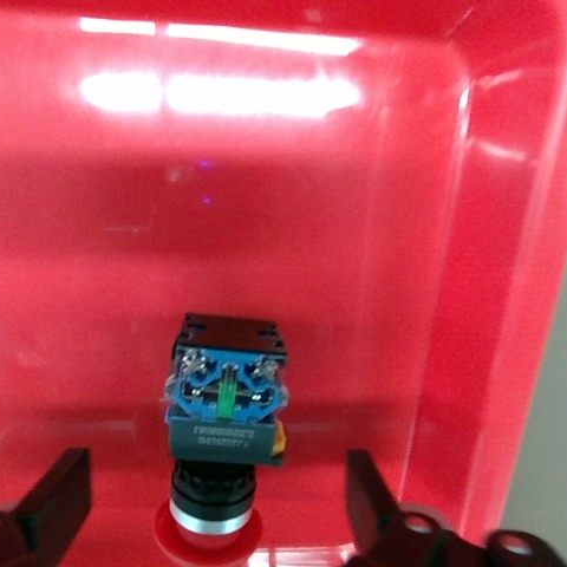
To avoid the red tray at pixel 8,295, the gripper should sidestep right.
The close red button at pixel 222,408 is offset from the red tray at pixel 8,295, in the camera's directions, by 0.07 m right, 0.03 m down and 0.02 m back.
